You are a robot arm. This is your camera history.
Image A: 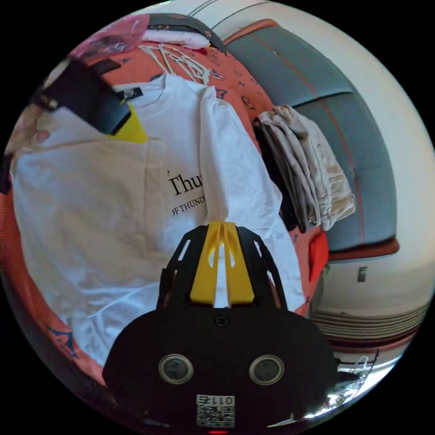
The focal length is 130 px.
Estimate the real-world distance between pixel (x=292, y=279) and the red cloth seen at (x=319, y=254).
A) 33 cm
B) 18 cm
A)
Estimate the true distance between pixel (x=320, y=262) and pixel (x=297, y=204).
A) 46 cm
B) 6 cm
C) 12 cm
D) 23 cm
A)
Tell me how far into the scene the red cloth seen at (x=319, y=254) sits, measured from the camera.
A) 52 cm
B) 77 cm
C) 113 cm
A)
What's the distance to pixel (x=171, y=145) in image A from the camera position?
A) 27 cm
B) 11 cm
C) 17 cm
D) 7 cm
C)
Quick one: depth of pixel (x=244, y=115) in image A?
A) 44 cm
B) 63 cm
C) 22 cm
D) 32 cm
D)
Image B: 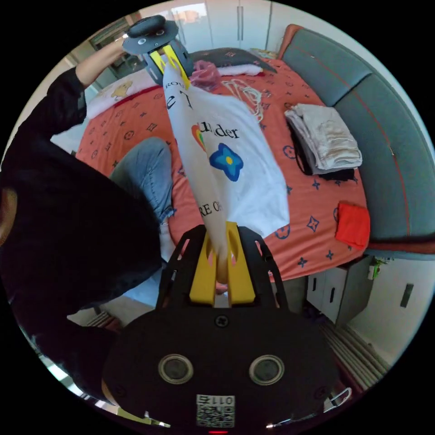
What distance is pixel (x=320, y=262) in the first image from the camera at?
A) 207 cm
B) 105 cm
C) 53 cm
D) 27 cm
C)
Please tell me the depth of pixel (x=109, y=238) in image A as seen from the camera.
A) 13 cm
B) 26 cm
A)
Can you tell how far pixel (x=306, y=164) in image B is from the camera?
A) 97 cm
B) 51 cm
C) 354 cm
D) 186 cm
B)
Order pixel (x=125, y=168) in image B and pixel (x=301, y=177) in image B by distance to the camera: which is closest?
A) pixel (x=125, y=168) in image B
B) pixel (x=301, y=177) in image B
A)
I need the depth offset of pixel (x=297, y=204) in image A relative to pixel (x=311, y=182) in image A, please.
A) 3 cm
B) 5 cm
B)
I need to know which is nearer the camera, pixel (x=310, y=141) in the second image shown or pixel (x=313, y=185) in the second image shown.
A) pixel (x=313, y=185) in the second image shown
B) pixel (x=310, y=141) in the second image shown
B)
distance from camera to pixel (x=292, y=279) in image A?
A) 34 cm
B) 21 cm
A)
